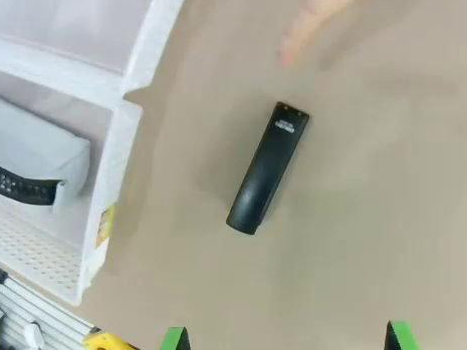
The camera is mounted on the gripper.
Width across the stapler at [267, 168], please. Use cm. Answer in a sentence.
The real-world width of the stapler at [267, 168] is close to 2.9 centimeters.
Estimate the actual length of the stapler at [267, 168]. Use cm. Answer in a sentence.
At full length, the stapler at [267, 168] measures close to 11.6 centimeters.
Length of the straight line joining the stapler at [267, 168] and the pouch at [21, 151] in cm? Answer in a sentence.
The stapler at [267, 168] and the pouch at [21, 151] are 27.0 centimeters apart.
